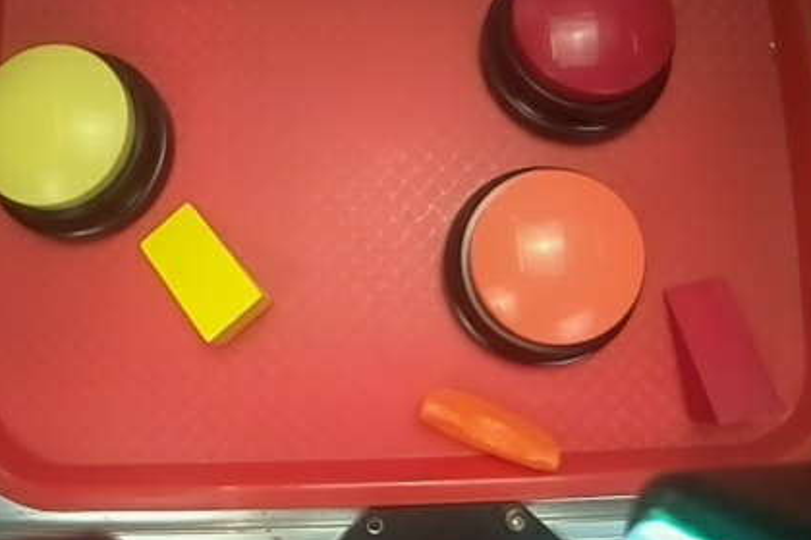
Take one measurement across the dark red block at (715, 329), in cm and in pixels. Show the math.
Real size ≈ 6.7 cm
Endpoints: (703, 280), (738, 420)
Size in pixels = √((738 − 703)² + (420 − 280)²) = 144 px
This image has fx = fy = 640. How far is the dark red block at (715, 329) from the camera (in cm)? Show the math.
Depth = focal length × real size ÷ size in pixels = 640 × 6.7 ÷ 144 = 29.8 cm
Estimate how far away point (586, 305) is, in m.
0.268
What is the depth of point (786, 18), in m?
0.306
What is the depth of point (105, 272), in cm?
29.6
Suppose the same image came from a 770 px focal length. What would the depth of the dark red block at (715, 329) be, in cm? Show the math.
Depth = focal length × real size ÷ size in pixels = 770 × 6.7 ÷ 144 = 35.8 cm
